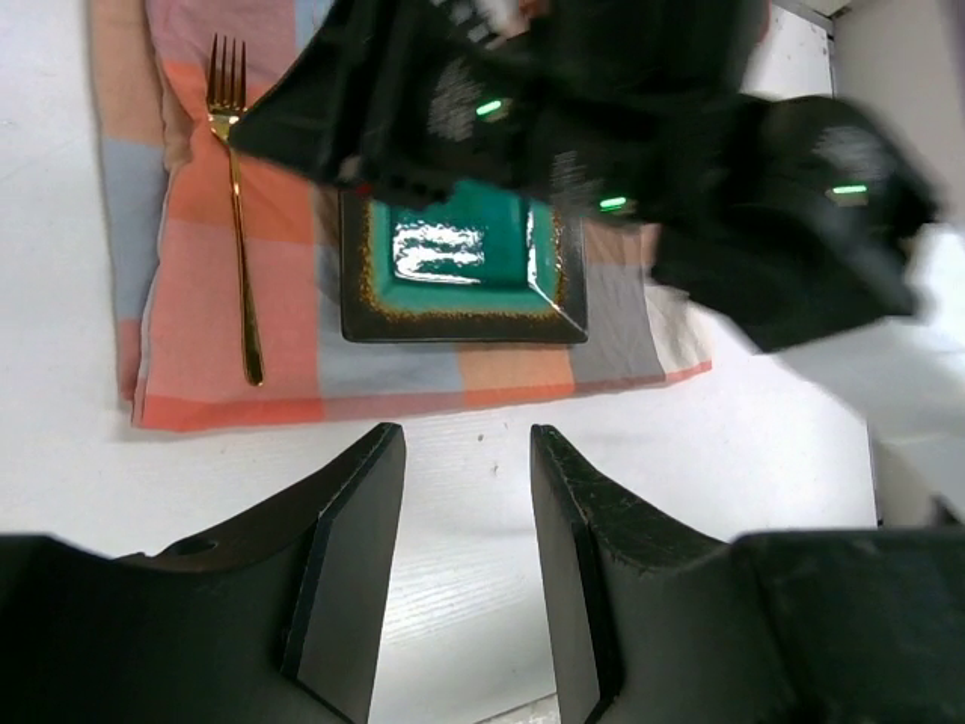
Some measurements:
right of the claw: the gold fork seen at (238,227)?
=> No
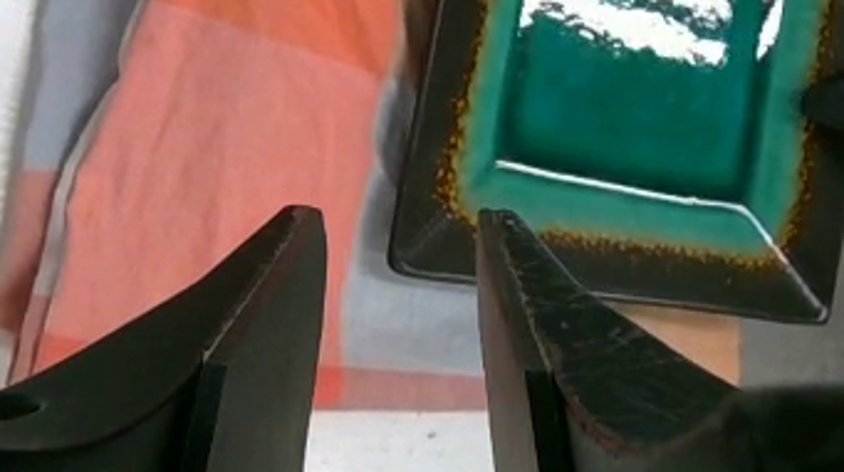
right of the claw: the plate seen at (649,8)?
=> Yes
